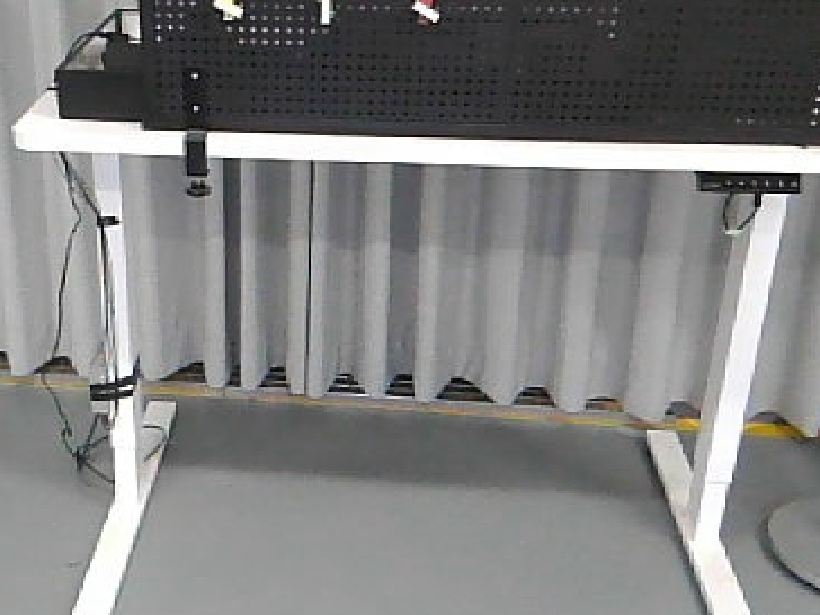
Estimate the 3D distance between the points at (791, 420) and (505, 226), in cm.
75.6
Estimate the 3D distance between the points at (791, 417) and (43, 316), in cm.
161.9
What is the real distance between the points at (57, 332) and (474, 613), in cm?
109.7
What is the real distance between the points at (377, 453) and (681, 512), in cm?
59.6
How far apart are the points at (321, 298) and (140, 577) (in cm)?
69.5
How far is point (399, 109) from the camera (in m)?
1.470
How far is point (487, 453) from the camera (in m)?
2.316
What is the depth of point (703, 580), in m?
1.887
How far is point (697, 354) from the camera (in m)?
2.403
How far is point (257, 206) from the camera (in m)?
2.291
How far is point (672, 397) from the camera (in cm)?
240.3
